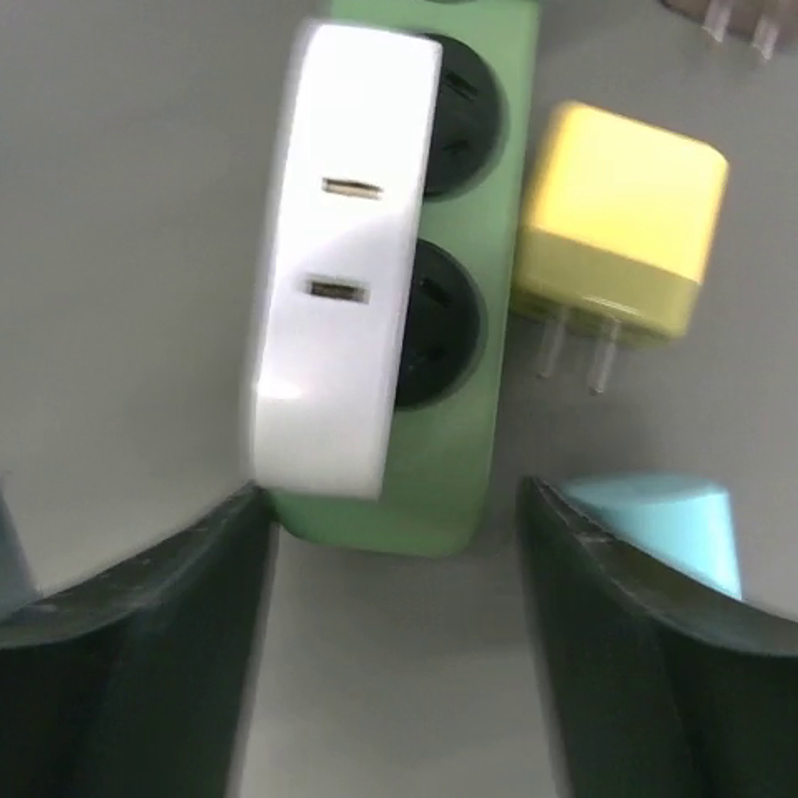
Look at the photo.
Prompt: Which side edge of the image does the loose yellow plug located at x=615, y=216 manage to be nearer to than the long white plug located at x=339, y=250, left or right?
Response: right

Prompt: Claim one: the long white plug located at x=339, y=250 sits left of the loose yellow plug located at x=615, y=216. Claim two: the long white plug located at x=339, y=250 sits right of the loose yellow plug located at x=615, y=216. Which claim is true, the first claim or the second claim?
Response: the first claim

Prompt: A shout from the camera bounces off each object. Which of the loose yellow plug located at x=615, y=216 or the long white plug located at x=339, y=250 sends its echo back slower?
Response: the loose yellow plug

